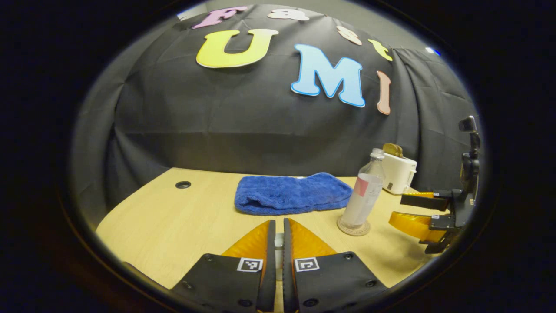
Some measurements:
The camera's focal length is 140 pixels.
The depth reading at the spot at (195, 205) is thirty-two centimetres.
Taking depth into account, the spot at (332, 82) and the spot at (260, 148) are forty-six centimetres apart.
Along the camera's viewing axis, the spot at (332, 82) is forty-nine centimetres out.
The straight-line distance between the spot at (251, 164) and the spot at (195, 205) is thirty centimetres.
